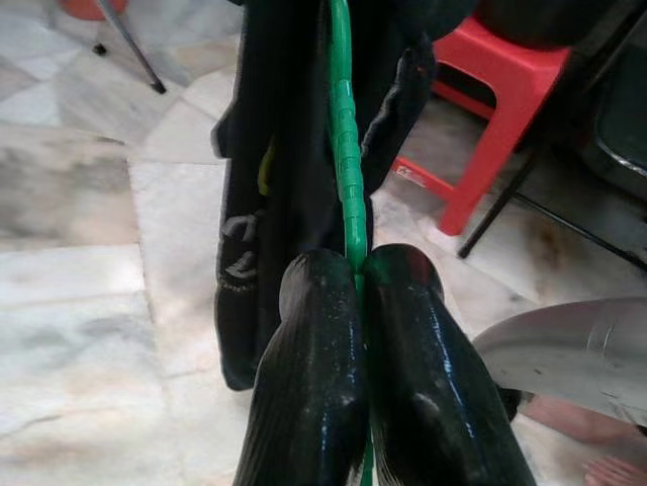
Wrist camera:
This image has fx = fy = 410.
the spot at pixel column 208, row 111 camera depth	1.057 metres
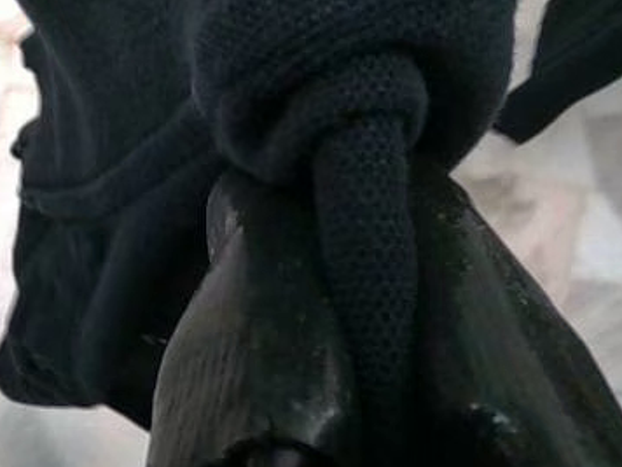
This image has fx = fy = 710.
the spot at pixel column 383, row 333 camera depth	0.060 metres
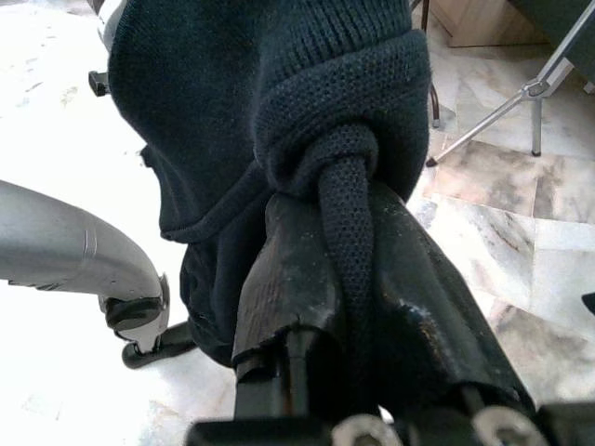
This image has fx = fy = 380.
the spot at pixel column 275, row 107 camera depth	0.065 metres
